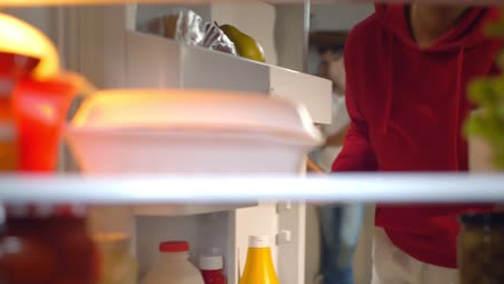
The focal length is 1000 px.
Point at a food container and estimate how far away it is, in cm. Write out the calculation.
Location: (189, 132)
Edges: (67, 130), (320, 135)
Apparent span = sqrt((320 - 67)^2 + (135 - 130)^2) = 253 px
True span ≈ 23.9 cm
Distance = focal length * true span / apparent span = 1000 * 23.9 / 253 = 94.5 cm
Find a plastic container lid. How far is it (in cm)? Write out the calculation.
Location: (197, 112)
Edges: (81, 105), (312, 121)
Apparent span = sqrt((312 - 81)^2 + (121 - 105)^2) = 232 px
True span ≈ 21.8 cm
Distance = focal length * true span / apparent span = 1000 * 21.8 / 232 = 94.0 cm
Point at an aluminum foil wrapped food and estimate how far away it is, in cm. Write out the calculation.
Location: (190, 31)
Edges: (151, 19), (234, 44)
Apparent span = sqrt((234 - 151)^2 + (44 - 19)^2) = 87 px
True span ≈ 12.5 cm
Distance = focal length * true span / apparent span = 1000 * 12.5 / 87 = 143.7 cm
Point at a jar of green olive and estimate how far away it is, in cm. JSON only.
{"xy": [487, 269], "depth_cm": 109.0}
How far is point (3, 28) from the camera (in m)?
1.099
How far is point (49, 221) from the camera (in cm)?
92.5
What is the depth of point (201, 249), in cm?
166.9
